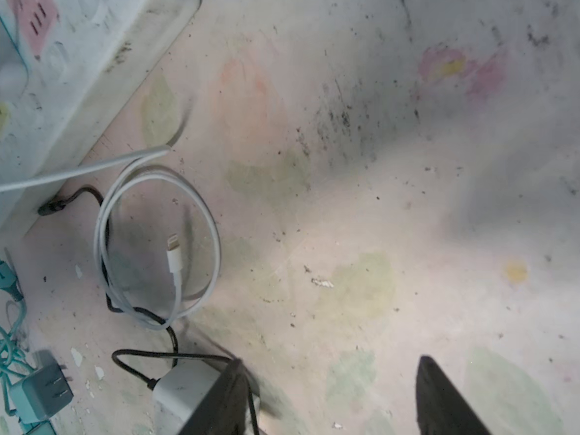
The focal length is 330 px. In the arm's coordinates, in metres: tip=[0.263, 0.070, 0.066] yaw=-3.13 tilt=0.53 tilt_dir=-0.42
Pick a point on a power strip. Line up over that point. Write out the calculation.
Power strip: pixel (97, 0)
Spot straight below the gripper: (387, 278)
Offset right in the picture ≈ -0.121 m
Offset up in the picture ≈ 0.106 m
Picture right, in the arm's axes = (cos(yaw), sin(yaw)) = (cos(-3.13), sin(-3.13)) = (-1.000, -0.012)
Picture up, in the arm's axes = (-sin(yaw), cos(yaw)) = (0.012, -1.000)
Move = offset right × picture right + offset up × picture up = -0.121 × (-1.000, -0.012) + 0.106 × (0.012, -1.000) = (0.122, -0.105) m
Target = tip + move = (0.263, 0.070) + (0.122, -0.105) = (0.385, -0.035) m
Distance to move = √(0.122² + (-0.105)²) = 0.161 m
Lined up to begin with (within 0.02 m)? 0.161 ≥ 0.02, so no
